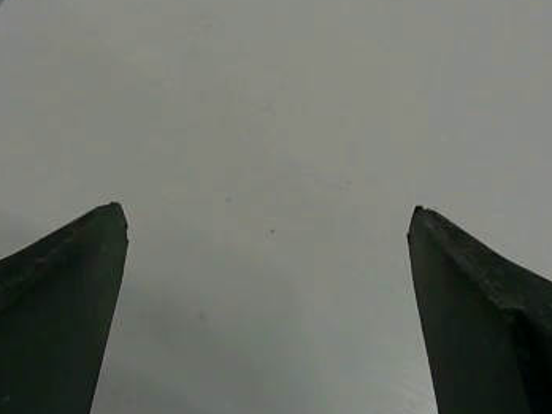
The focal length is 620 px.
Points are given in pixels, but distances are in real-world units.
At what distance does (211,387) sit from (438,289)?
162mm

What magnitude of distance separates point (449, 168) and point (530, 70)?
67 millimetres

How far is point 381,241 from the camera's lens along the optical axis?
0.28 metres

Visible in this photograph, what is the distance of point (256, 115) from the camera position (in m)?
0.30

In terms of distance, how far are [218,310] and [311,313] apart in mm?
40

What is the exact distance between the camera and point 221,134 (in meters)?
0.29

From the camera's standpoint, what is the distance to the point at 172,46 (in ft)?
1.01

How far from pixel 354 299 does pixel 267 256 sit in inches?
1.65

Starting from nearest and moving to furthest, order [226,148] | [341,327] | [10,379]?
[10,379] < [341,327] < [226,148]

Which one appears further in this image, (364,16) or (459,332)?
(364,16)

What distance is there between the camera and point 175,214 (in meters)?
0.28

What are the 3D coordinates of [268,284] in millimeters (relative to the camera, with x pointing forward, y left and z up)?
(274, 3, -33)

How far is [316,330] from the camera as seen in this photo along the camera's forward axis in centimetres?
26.8

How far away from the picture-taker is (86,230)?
4.93 inches

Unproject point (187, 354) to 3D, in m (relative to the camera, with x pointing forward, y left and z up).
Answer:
(0.268, 0.037, -0.061)

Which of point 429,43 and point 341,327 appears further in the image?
point 429,43

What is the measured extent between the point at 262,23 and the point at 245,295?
13.6cm

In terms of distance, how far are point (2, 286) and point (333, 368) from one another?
18.8cm

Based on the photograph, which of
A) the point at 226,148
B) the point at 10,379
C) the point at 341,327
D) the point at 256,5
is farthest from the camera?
the point at 256,5

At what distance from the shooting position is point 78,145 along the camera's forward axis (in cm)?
29.7

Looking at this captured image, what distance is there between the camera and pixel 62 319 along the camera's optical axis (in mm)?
113

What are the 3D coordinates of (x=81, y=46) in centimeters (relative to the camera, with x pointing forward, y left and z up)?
(31.1, 9.9, 8.1)

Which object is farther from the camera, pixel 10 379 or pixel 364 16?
pixel 364 16
